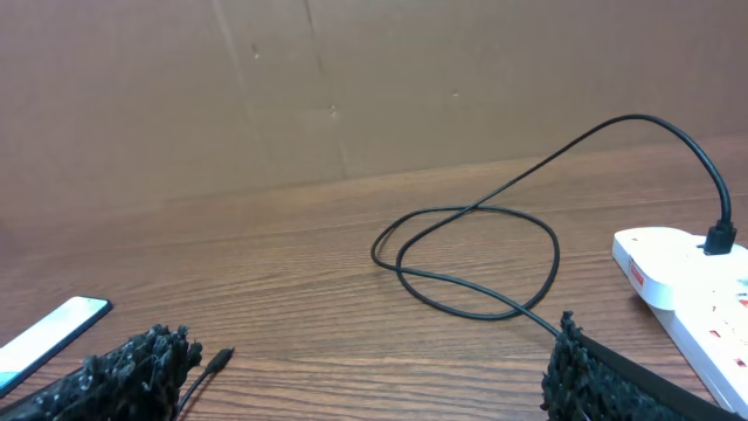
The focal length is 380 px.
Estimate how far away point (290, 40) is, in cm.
56.7
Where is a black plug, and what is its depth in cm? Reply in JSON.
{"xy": [720, 237], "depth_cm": 26.7}
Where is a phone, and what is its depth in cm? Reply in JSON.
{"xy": [55, 331], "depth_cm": 41.7}
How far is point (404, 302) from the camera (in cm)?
36.2
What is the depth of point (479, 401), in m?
0.26
